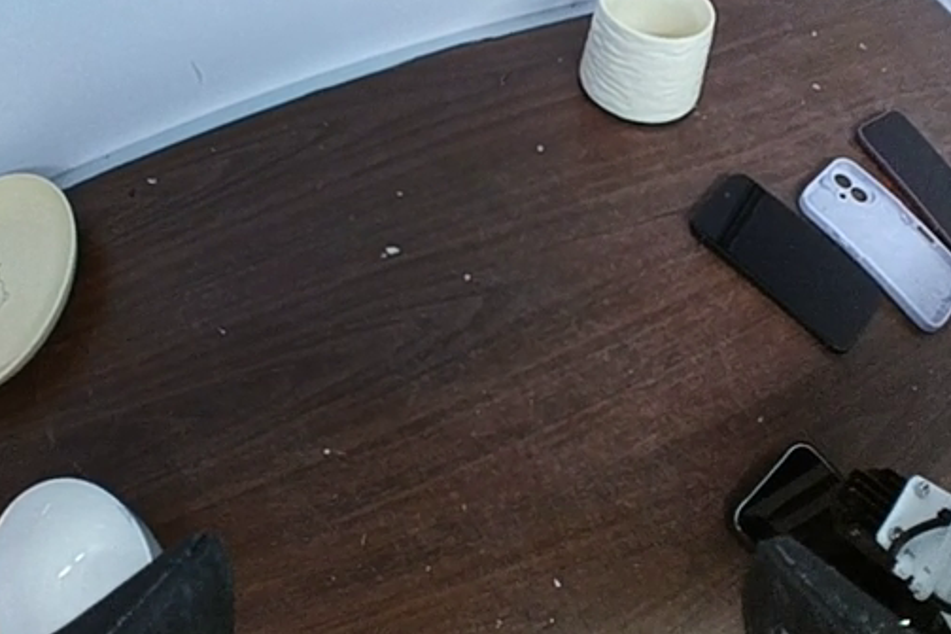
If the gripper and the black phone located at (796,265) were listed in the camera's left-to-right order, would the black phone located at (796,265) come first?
no
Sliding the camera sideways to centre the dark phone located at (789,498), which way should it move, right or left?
right
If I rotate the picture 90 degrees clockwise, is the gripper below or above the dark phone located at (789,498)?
above
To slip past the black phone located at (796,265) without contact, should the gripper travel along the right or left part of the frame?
left
